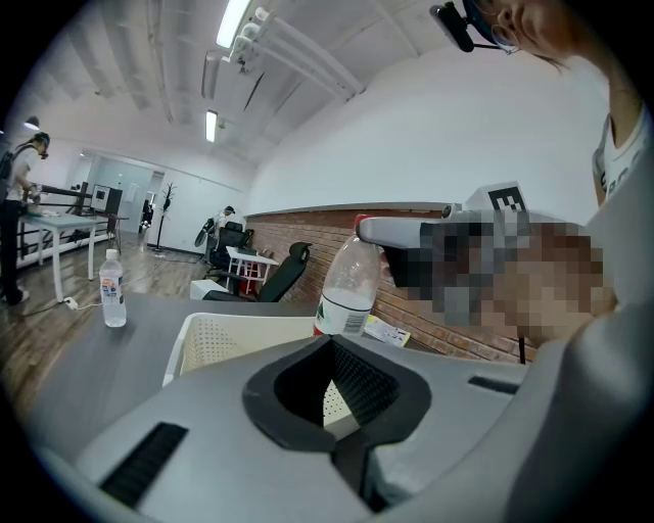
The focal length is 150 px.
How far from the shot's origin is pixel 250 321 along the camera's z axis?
0.997 feet

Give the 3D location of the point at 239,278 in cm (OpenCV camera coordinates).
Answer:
(-82.4, 17.0, 131.6)

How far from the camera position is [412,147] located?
27.93 inches

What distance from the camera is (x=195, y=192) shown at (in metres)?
3.24

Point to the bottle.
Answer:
[347, 290]

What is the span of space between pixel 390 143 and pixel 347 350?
3.813ft

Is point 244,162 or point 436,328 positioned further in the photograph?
point 244,162

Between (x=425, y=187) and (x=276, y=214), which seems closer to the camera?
(x=425, y=187)

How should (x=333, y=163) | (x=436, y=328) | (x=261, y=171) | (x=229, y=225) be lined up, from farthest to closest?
1. (x=261, y=171)
2. (x=229, y=225)
3. (x=333, y=163)
4. (x=436, y=328)

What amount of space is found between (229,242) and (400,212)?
3.01 meters

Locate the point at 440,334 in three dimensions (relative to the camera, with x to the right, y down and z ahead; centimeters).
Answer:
(54.1, 36.0, 60.7)

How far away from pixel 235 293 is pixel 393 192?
1.54 m

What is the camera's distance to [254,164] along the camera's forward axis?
13.285ft

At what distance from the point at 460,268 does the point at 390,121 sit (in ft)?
4.16

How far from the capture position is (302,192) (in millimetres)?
1535

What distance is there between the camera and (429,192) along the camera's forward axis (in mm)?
627

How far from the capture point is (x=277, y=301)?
1.05 metres

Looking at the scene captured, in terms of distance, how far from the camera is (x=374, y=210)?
3.309 ft
